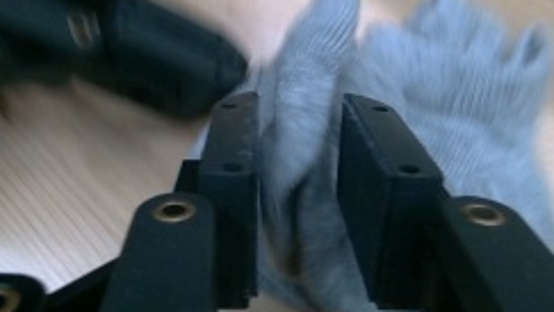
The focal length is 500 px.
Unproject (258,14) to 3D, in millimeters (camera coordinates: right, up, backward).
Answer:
(-6, 48, -166)

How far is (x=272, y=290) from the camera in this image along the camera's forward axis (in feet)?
0.41

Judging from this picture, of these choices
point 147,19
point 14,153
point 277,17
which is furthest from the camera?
point 277,17

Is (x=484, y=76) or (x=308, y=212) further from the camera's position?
(x=484, y=76)

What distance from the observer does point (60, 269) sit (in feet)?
0.43

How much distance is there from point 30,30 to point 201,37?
0.04 m

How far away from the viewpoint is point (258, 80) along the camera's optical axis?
13.4cm

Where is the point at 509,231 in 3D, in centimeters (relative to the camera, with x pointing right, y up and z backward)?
(3.0, -1.0, -6.5)

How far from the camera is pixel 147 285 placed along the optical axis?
5.5cm

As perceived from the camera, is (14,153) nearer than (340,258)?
No

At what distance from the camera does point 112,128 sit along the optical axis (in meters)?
0.15

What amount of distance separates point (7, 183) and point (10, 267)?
0.081 feet

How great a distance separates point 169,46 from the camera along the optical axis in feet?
0.40

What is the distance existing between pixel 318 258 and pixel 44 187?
0.280 ft

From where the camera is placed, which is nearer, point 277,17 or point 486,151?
point 486,151

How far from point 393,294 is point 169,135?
8.9 centimetres

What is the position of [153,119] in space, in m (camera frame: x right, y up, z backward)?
(-0.037, 0.011, -0.149)

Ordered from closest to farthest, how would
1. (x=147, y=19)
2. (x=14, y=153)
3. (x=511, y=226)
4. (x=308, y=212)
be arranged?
1. (x=511, y=226)
2. (x=308, y=212)
3. (x=147, y=19)
4. (x=14, y=153)

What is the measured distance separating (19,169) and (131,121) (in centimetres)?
3.5

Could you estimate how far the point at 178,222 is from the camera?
65 mm

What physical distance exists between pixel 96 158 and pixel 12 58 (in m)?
0.05

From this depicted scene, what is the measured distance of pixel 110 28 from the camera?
0.371 feet

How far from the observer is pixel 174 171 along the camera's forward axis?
0.14 metres
